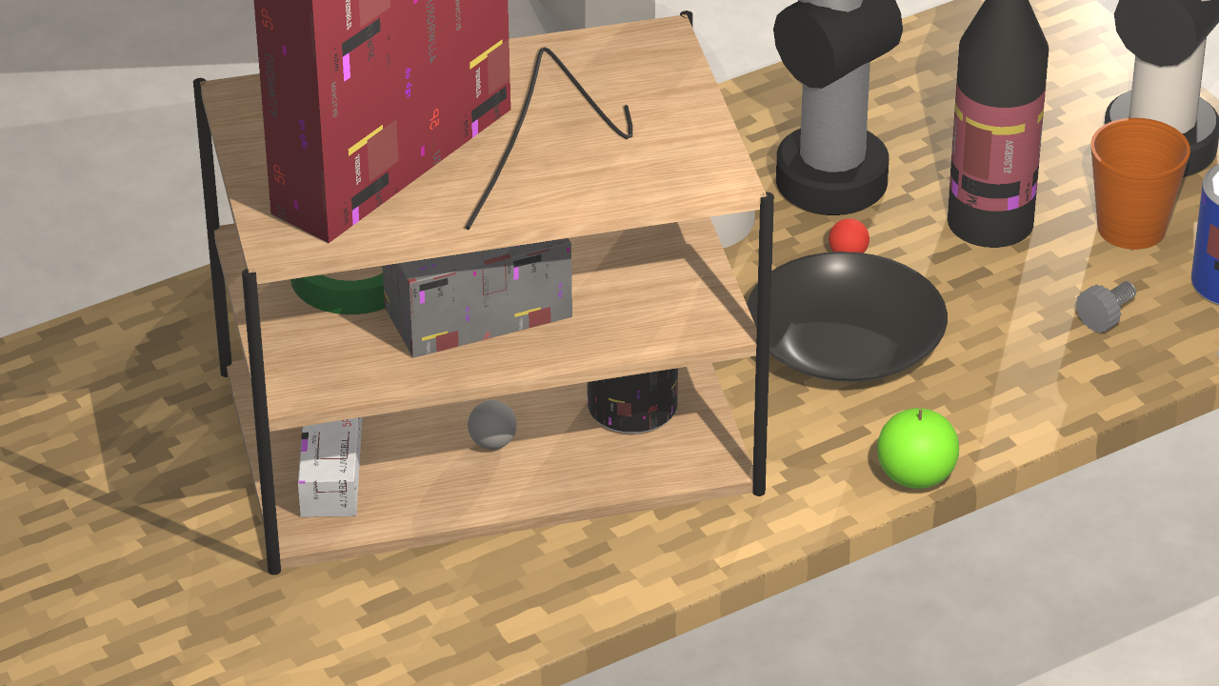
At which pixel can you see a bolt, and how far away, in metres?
(1103, 305), 3.096 metres

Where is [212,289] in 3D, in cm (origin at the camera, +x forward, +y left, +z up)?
(302.5, 32.6, 4.4)

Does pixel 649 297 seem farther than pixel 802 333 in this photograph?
No

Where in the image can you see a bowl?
(851, 315)

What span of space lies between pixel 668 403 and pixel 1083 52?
672 millimetres

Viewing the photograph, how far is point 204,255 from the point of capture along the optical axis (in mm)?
4226

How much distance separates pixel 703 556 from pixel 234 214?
0.466 meters

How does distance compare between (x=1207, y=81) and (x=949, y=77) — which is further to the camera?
(x=1207, y=81)

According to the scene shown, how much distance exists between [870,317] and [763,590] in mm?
330

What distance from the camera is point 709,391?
9.993 ft

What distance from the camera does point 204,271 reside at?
319.1 centimetres

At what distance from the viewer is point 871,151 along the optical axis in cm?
326.2

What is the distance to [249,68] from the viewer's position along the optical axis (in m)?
4.513

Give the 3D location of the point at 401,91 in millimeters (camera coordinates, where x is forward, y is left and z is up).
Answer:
(2731, 154, 186)

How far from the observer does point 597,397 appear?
299.3 centimetres

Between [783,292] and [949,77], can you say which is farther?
[949,77]

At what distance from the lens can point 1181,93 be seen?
127.93 inches

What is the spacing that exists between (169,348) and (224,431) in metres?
0.120

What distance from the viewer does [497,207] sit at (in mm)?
2768
